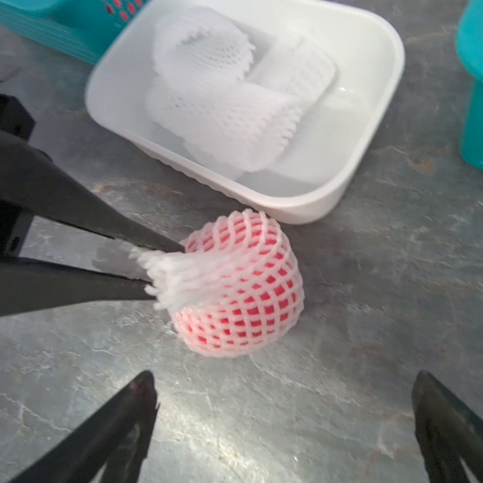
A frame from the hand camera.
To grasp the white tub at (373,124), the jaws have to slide right.
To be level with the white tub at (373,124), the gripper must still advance 13 cm.
